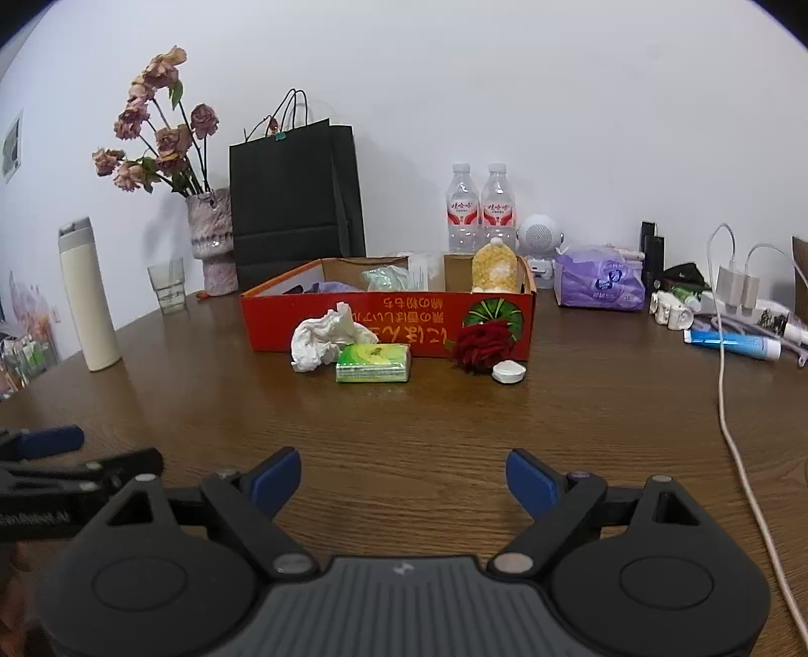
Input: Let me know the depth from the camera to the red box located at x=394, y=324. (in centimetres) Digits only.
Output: 37.4
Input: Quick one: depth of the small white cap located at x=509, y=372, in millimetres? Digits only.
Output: 320
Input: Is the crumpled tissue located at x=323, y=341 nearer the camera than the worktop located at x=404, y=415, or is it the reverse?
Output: worktop
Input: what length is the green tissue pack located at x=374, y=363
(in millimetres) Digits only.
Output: 67
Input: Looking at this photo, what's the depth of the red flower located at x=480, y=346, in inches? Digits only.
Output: 12.9
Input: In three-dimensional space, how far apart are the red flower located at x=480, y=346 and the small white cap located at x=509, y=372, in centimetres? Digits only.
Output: 3.4
